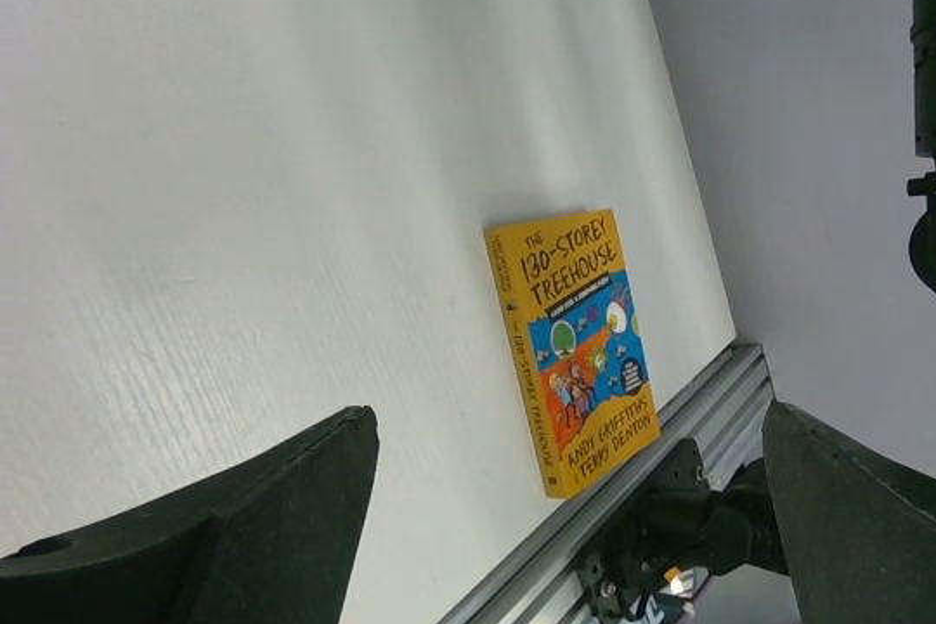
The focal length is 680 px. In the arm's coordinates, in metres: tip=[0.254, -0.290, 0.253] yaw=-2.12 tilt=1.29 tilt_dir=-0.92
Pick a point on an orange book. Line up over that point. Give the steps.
Orange book: pixel (572, 325)
Spot straight below the gripper: (154, 457)
Offset right in the image ≈ 0.267 m
Offset up in the image ≈ 0.110 m
Image right, in the arm's axes = (cos(yaw), sin(yaw)) = (cos(-2.12), sin(-2.12)) = (-0.522, -0.853)
Image up, in the arm's axes = (-sin(yaw), cos(yaw)) = (0.853, -0.522)
Move = offset right × image right + offset up × image up = 0.267 × (-0.522, -0.853) + 0.110 × (0.853, -0.522) = (-0.046, -0.285) m
Goal = tip + move = (0.254, -0.290) + (-0.046, -0.285) = (0.208, -0.575) m
Distance to move = √((-0.046)² + (-0.285)²) = 0.289 m
Lined up before moving (within 0.02 m)? 0.289 ≥ 0.02, so no
